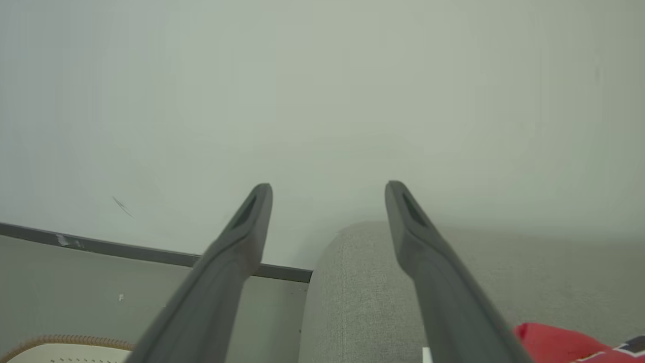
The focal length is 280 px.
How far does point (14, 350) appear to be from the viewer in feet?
1.196

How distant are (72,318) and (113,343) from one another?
26.6 cm

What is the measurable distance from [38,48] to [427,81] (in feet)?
2.058

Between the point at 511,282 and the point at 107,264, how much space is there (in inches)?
32.25

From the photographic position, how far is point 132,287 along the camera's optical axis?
0.631 m

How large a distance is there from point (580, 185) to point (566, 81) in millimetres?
195

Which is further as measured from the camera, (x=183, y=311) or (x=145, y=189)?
(x=145, y=189)

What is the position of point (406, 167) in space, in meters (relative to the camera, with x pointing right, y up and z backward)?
(0.146, 0.025, -0.499)

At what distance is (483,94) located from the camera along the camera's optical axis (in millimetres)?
423

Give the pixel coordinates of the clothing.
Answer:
[607,362]

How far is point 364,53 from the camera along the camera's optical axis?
0.407 metres

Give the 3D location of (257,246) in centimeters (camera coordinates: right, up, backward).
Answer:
(-2.0, -2.0, -8.7)

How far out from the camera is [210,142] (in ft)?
1.665

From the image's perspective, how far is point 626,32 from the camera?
1.171 ft

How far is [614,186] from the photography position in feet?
1.565

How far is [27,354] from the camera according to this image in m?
0.378

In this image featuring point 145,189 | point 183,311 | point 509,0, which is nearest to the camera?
point 183,311

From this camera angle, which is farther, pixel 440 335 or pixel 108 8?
pixel 108 8
